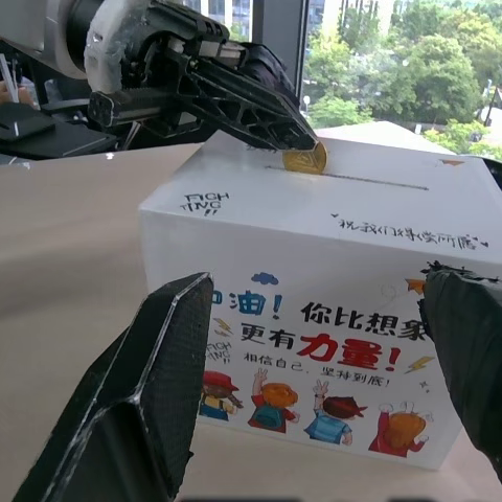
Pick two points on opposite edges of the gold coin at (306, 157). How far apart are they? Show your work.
Real size ≈ 2.3 cm
Endpoints: (282, 157), (326, 157)
Size in the image = 326 - 282 = 44 px
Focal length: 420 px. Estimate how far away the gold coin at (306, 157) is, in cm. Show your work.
Depth = focal length · real size / size in the image = 420 · 2.3 / 44 = 22.0 cm
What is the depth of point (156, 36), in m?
0.20
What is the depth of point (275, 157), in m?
0.22
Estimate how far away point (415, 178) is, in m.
0.21
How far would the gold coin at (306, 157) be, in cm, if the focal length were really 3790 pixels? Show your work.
Depth = focal length · real size / size in the image = 3790 · 2.3 / 44 = 198.1 cm
